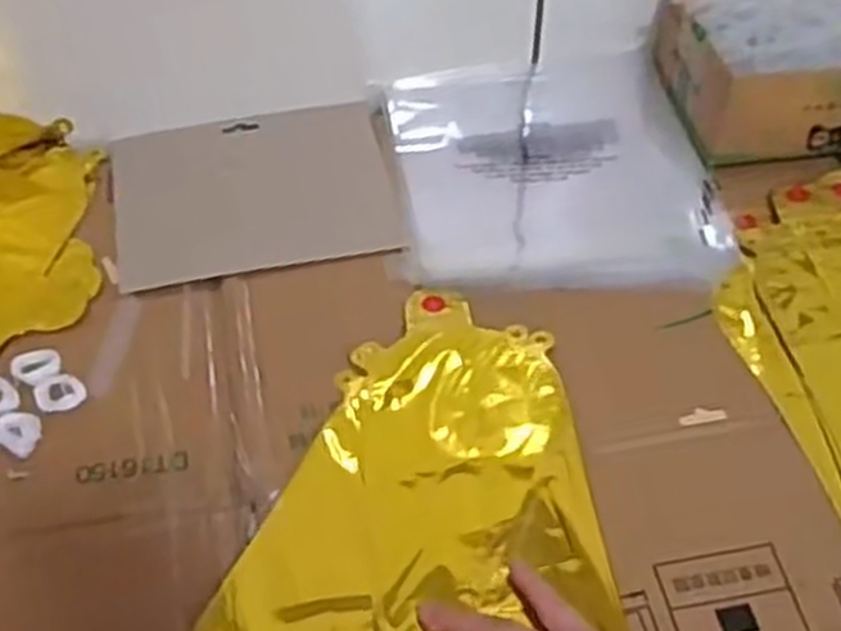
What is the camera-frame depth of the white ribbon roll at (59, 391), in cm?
59.3
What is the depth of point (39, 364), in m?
0.603
